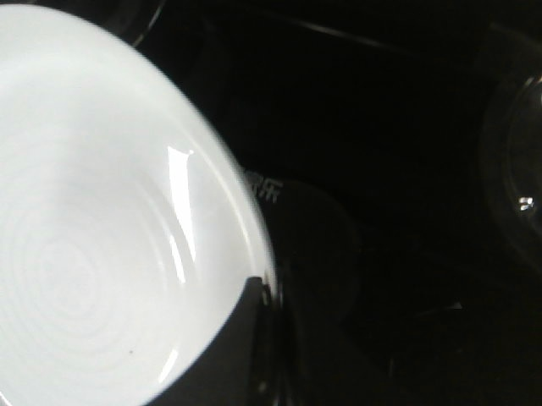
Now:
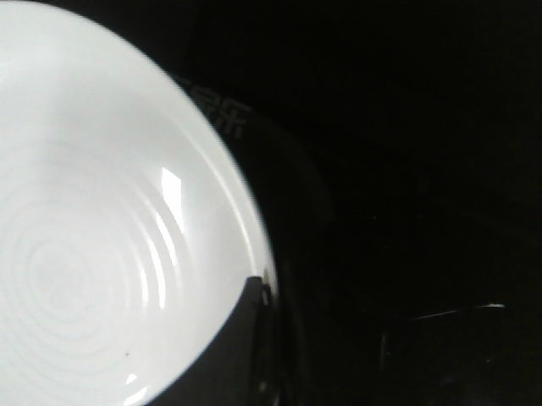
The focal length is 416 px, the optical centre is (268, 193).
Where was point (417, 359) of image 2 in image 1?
[390, 346]
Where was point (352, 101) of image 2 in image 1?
[345, 181]
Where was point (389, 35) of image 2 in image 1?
[367, 142]
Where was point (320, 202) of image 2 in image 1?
[326, 243]
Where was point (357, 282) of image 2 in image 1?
[350, 295]
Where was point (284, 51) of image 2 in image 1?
[303, 149]
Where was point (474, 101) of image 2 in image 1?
[419, 183]
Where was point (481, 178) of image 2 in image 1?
[425, 230]
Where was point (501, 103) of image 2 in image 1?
[435, 184]
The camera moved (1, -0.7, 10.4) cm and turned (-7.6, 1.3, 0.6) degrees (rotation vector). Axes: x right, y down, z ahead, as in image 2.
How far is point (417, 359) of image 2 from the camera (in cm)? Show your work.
In image 1: (390, 346)
Lens distortion: small
With the camera's turn undone = (390, 346) rotated by (7.6, -1.3, -0.6) degrees = (377, 284)
Disparity in y = 284 − 359 = -75 px
Pixels from centre = 284 − 193 = 91 px
Depth = (focal length × move down − pixels from centre × move ahead) ÷ disparity = (416 × (-0.7) − 91 × 10.4) ÷ (-75) = (-291.2 − 946.4) ÷ (-75) = -1237.6 ÷ (-75) = 16.5 cm
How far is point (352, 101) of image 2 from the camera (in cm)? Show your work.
In image 1: (345, 181)
Lens distortion: small
With the camera's turn undone = (345, 181) rotated by (7.6, -1.3, -0.6) degrees = (336, 125)
Disparity in y = 125 − 101 = 24 px
Pixels from centre = 125 − 193 = -68 px
Depth = (focal length × move down − pixels from centre × move ahead) ÷ disparity = (416 × (-0.7) − (-68) × 10.4) ÷ 24 = (-291.2 − (-707.2)) ÷ 24 = 416 ÷ 24 = 17.3 cm
